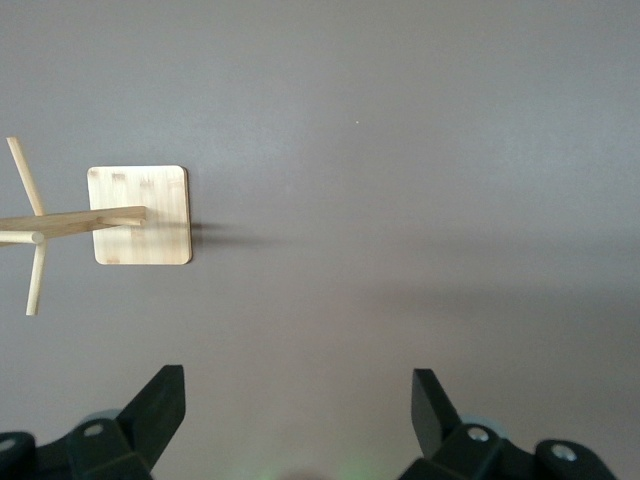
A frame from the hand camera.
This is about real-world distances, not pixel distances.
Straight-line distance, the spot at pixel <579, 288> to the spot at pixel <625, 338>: 11.7cm.
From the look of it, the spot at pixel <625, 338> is 63.4cm from the camera.
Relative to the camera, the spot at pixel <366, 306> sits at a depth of 64.4cm.
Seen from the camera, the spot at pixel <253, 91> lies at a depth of 60.1cm.
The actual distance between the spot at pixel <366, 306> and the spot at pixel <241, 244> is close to 23.0cm.
